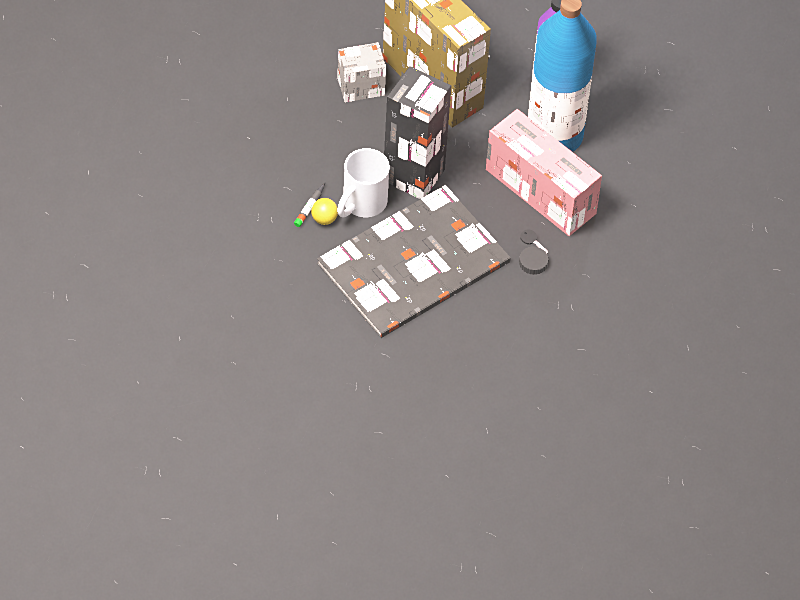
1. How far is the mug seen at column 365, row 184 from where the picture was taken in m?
4.68 m.
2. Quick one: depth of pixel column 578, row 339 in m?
4.64 m.
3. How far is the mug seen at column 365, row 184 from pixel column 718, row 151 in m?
0.57 m.
